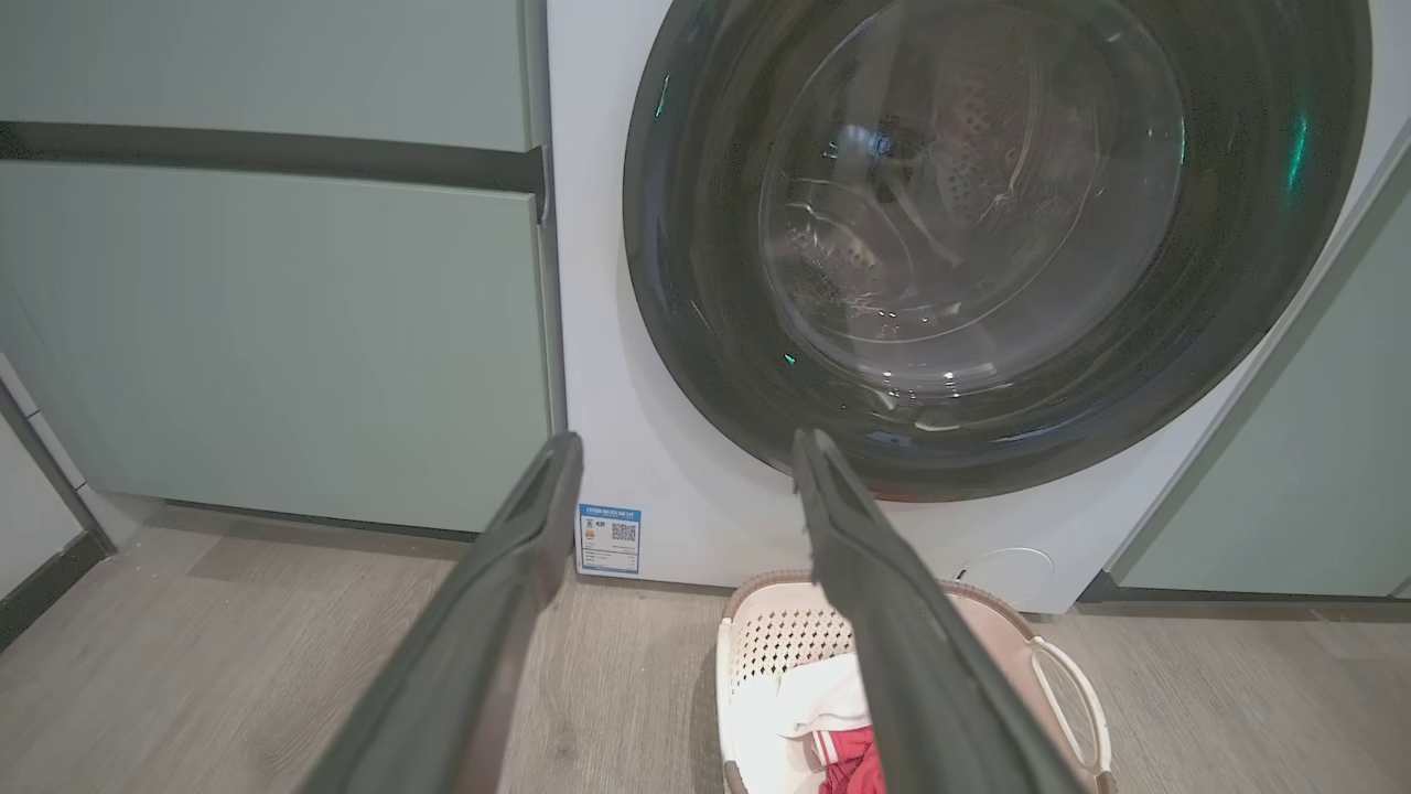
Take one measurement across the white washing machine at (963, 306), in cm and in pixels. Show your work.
Real size: about 54.6 cm
Opposite edges: (562, 306), (1286, 306)
Apparent size = 1286 - 562 = 724 px
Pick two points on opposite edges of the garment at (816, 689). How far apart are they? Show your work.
Real size: about 6.7 cm
Opposite edges: (810, 663), (825, 730)
Apparent size = sqrt((825 - 810)^2 + (730 - 663)^2) = 69 px
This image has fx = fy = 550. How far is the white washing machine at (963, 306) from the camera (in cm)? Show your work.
Distance = focal length * real size / apparent size = 550 * 54.6 / 724 = 41.5 cm
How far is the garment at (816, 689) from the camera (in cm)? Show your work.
Distance = focal length * real size / apparent size = 550 * 6.7 / 69 = 53.4 cm
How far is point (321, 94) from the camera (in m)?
0.37
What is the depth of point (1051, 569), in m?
0.61
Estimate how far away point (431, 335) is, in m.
0.48
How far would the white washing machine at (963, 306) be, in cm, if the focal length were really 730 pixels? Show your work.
Distance = focal length * real size / apparent size = 730 * 54.6 / 724 = 55.1 cm
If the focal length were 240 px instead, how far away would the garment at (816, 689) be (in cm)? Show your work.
Distance = focal length * real size / apparent size = 240 * 6.7 / 69 = 23.3 cm
